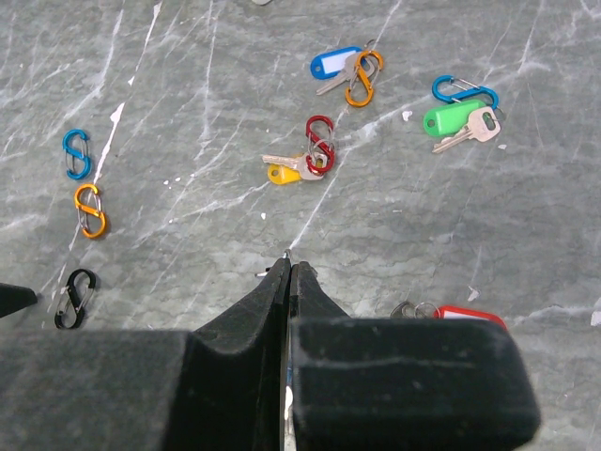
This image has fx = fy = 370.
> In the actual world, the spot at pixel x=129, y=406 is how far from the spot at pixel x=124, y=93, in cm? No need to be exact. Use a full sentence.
The estimated distance from the spot at pixel x=124, y=93 to the spot at pixel x=129, y=406 is 38 cm.
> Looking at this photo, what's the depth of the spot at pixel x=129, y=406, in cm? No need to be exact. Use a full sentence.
Relative to the camera, the spot at pixel x=129, y=406 sits at a depth of 3 cm.
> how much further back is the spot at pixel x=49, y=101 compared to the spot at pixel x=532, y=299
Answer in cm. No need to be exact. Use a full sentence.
The distance from the camera to the spot at pixel x=49, y=101 minus the distance to the spot at pixel x=532, y=299 comes out to 11 cm.
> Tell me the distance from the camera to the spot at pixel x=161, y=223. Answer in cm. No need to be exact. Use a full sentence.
The depth at the spot at pixel x=161, y=223 is 31 cm.
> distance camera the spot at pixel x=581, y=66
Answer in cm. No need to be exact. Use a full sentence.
The spot at pixel x=581, y=66 has a depth from the camera of 29 cm.
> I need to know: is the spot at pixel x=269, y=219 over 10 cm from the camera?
Yes
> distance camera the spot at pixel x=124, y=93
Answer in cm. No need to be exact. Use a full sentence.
The spot at pixel x=124, y=93 sits 35 cm from the camera.
